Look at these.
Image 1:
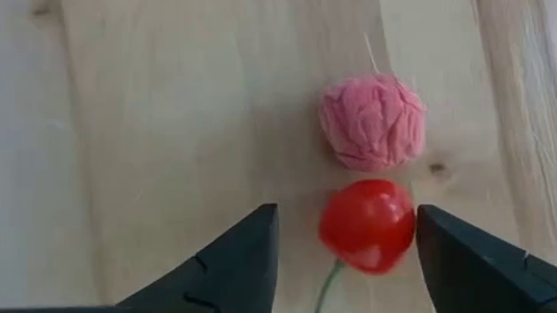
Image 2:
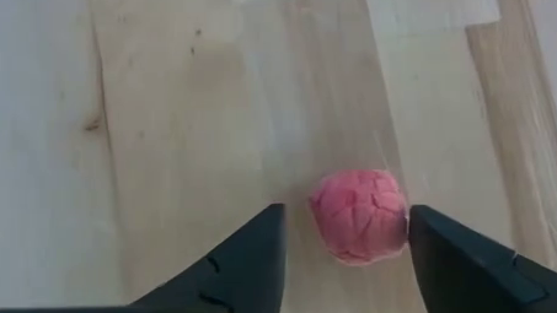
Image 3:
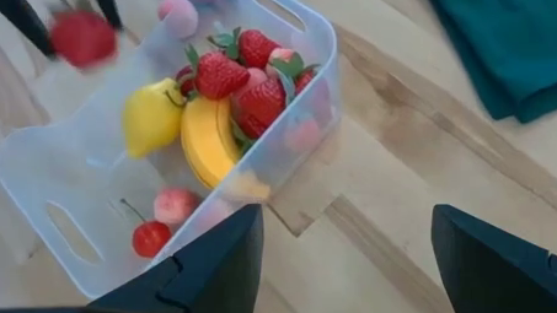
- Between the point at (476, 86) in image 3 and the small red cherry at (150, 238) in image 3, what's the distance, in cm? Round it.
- 25 centimetres
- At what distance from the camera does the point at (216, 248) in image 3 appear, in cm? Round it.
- 8 centimetres
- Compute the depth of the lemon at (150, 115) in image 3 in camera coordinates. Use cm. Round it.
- 29 centimetres
